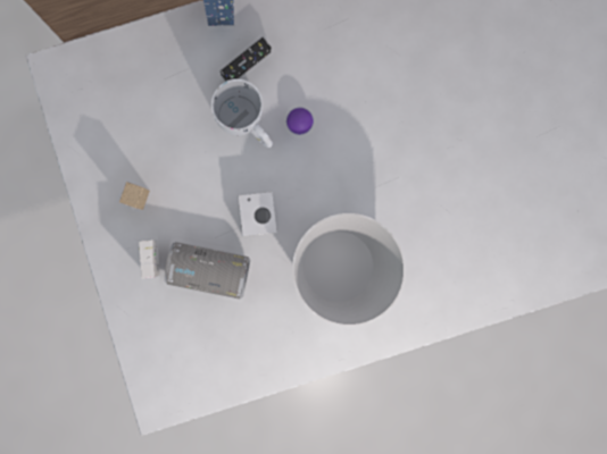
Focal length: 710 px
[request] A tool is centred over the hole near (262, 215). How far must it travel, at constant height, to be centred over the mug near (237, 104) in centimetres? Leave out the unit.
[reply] 16.4
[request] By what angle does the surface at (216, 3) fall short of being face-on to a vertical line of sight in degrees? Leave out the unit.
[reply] 90
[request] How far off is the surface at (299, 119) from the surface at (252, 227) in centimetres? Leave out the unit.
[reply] 17.9
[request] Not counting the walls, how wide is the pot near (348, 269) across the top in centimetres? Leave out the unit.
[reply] 15.4
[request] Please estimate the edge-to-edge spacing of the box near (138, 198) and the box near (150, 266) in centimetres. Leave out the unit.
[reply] 4.9
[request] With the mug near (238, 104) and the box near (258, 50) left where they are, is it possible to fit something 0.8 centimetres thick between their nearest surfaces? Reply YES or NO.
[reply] YES
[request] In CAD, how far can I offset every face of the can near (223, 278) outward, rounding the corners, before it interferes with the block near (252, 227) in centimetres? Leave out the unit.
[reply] 2.8
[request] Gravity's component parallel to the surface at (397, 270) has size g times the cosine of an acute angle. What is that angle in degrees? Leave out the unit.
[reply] 10
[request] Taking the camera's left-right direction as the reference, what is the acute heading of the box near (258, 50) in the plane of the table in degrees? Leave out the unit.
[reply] 39
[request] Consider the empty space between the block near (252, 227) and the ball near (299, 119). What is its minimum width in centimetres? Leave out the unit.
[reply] 9.9
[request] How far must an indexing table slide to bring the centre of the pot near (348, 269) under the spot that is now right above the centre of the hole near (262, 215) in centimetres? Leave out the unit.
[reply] 14.3
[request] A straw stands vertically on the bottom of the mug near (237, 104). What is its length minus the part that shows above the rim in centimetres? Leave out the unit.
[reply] 9.3
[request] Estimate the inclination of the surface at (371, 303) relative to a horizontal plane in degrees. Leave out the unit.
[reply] 79
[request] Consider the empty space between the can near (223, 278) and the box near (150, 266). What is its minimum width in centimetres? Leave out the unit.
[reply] 1.3
